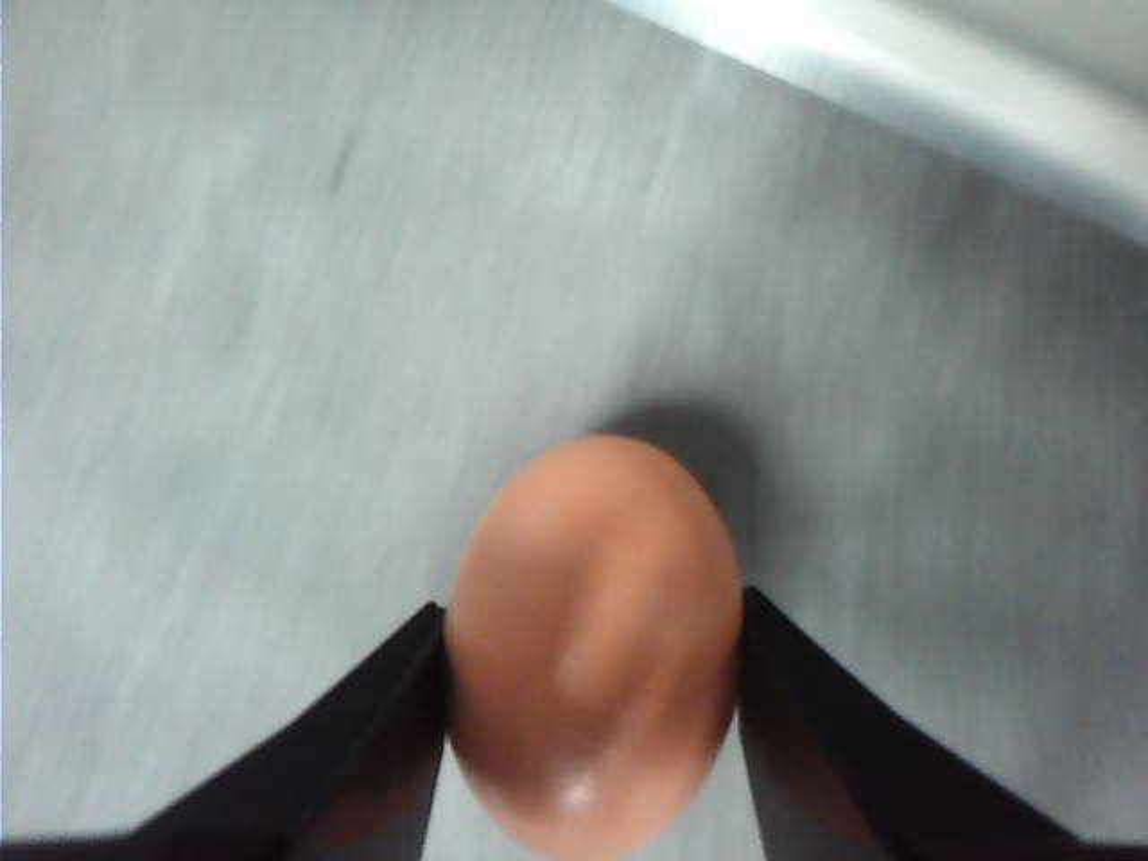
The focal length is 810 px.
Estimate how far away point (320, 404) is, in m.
0.15
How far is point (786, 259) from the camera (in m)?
0.14
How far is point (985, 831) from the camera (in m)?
0.07
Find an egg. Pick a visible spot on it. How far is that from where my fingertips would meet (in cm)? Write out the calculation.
Where the fingertips would meet: at (594, 622), depth ≈ 12.3 cm
Egg: at (596, 605), depth ≈ 9.5 cm
Forward = object depth - fingertip depth = 9.5 - 12.3 = -2.8 cm
Right of the fingertips ≈ 0.0 cm
Down from the fingertips ≈ -0.9 cm
Straight-line distance = √(forward² + right² + down²) = √((-2.8)² + 0.0² + (-0.9)²) = 2.9 cm
